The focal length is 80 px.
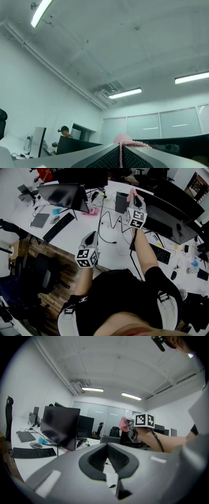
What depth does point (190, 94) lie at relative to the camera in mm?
1788

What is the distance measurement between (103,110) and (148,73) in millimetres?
2552

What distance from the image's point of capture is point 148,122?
2.18 metres

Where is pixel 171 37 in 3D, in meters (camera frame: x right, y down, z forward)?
(1.676, -1.353, 1.710)

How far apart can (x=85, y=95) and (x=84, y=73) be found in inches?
34.32

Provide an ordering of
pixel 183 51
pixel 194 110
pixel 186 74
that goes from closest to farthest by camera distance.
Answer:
pixel 194 110, pixel 183 51, pixel 186 74

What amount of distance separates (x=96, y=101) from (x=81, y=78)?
115.0 centimetres

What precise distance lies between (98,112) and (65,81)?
196.9cm

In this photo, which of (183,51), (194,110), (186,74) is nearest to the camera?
(194,110)

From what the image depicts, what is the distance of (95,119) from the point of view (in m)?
3.50

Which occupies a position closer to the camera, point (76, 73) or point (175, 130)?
point (175, 130)

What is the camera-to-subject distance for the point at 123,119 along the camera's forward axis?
284.5 cm

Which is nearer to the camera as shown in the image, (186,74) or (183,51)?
(183,51)

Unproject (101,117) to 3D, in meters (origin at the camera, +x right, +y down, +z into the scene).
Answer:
(-0.149, 1.489, 3.604)

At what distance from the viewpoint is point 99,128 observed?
327.2 cm

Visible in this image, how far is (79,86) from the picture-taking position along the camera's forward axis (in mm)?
2941

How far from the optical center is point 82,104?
331.8 centimetres

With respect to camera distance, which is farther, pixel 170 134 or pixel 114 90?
pixel 114 90

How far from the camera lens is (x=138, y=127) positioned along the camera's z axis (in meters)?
2.29

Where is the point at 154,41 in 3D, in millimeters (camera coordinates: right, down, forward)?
(1290, -1220, 1980)

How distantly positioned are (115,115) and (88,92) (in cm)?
142.1

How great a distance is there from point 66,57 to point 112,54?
1.58 m

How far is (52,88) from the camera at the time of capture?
8.599 feet
